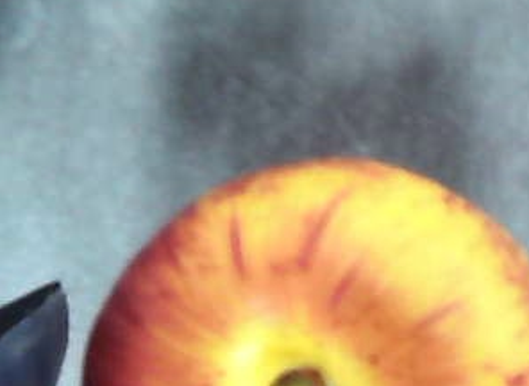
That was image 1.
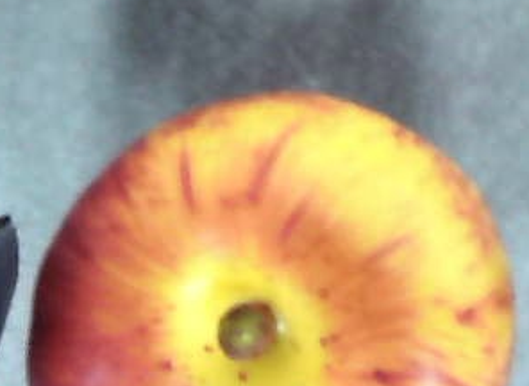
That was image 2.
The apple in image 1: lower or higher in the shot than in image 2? lower
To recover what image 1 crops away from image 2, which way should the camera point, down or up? down
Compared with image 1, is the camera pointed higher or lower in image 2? lower
